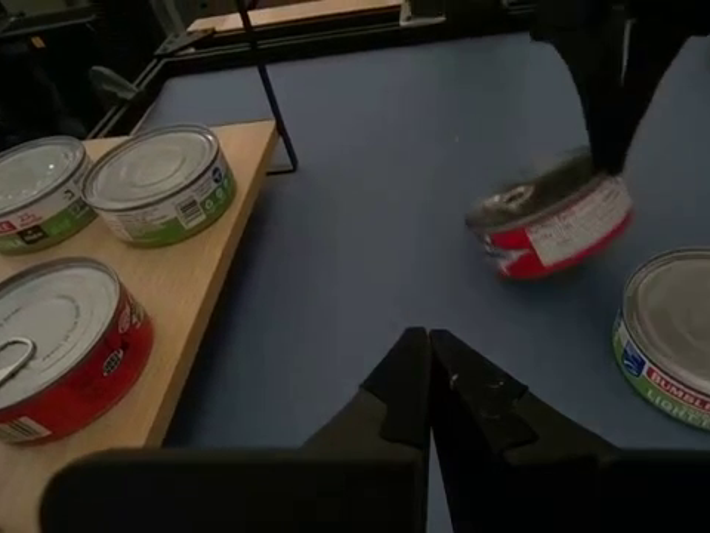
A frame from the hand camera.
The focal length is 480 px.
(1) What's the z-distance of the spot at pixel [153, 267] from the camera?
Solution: Around 28.9 centimeters.
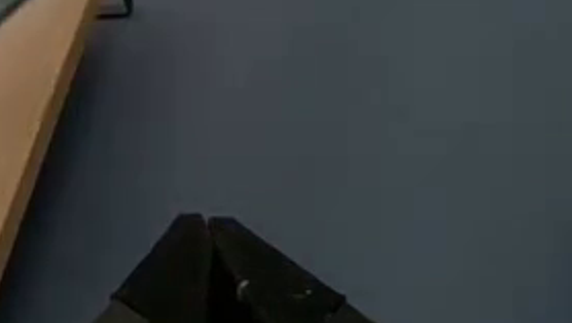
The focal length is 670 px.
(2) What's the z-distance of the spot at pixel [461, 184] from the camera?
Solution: Around 29.6 centimeters.
